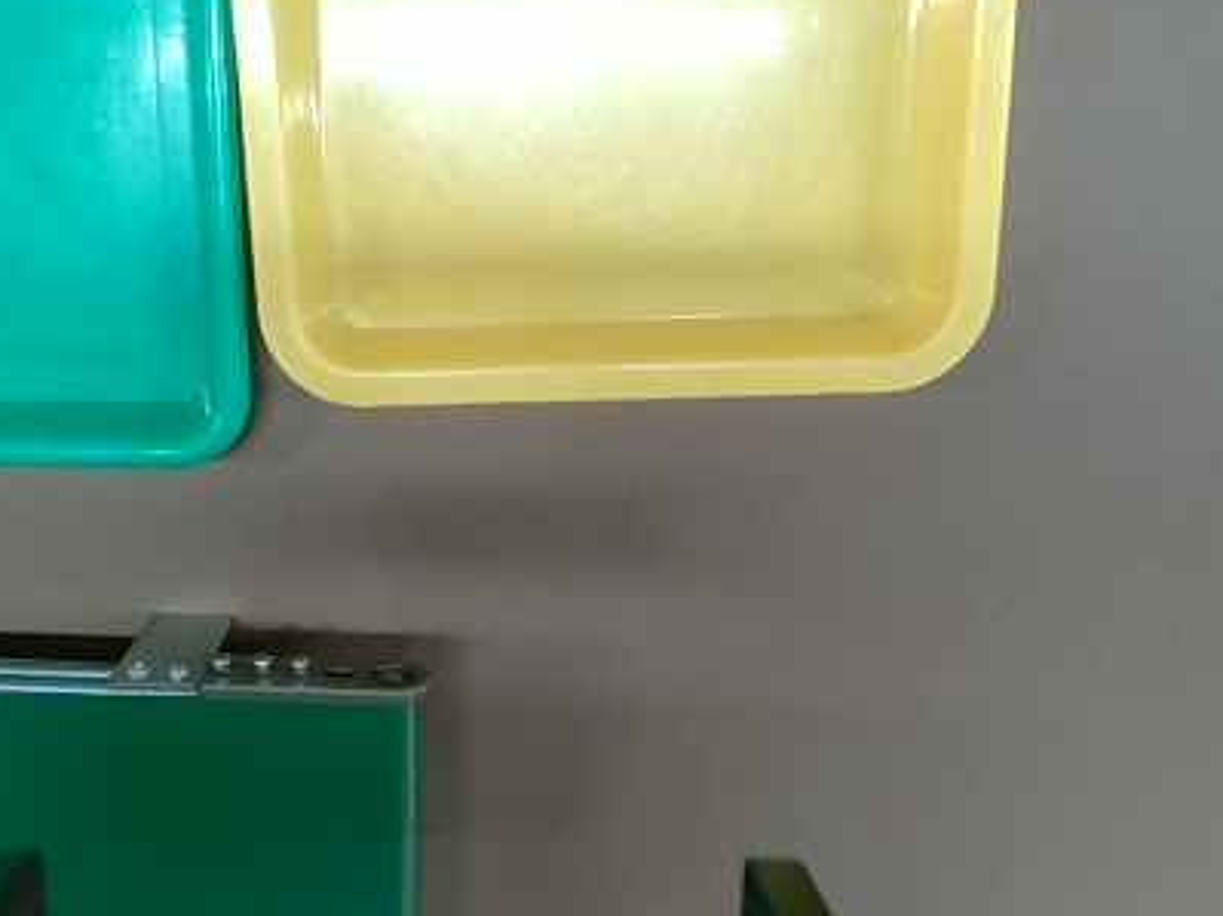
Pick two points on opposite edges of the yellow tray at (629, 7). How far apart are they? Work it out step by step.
Actual size ≈ 26.4 cm
Edges: (240, 59), (1009, 59)
Size in the image = 1009 − 240 = 769 px
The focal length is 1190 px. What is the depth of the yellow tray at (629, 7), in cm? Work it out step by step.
Distance from the camera = focal length × actual size ÷ size in the image = 1190 × 26.4 ÷ 769 = 40.9 cm
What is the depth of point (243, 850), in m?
0.44
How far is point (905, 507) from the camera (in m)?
0.47
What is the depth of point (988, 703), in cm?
49.1
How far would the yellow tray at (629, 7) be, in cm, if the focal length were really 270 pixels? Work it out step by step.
Distance from the camera = focal length × actual size ÷ size in the image = 270 × 26.4 ÷ 769 = 9.3 cm
